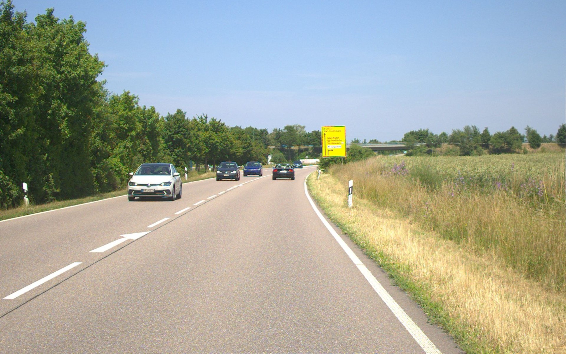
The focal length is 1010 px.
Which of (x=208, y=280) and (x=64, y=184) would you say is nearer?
(x=208, y=280)

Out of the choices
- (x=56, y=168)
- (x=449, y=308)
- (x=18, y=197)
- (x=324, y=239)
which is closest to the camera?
(x=449, y=308)

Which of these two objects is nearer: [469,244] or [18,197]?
[469,244]

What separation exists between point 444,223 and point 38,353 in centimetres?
1640

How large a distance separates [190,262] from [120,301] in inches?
167

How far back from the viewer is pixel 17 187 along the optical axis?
33.4 m

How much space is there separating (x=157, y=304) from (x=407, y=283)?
309 cm

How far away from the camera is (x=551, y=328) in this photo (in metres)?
9.47

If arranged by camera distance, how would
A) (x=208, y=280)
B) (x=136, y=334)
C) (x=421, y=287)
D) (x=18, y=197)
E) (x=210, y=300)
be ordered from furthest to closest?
(x=18, y=197)
(x=208, y=280)
(x=421, y=287)
(x=210, y=300)
(x=136, y=334)

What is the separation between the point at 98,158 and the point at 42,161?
465 inches

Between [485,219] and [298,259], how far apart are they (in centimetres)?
563

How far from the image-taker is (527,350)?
7969 mm

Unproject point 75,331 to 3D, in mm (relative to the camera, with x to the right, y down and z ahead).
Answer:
(-1830, 1392, 8985)

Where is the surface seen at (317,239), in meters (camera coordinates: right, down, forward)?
(0.70, 1.27, 19.56)

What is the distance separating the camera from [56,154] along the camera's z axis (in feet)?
125

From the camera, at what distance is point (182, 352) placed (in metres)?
8.07

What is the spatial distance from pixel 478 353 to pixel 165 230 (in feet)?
47.3

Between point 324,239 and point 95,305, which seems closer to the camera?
point 95,305

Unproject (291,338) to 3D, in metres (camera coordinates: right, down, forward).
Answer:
(0.09, 1.44, 8.88)

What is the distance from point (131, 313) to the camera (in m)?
10.1

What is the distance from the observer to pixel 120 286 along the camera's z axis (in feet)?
40.1

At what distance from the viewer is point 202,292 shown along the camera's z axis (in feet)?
38.4

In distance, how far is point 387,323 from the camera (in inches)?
378
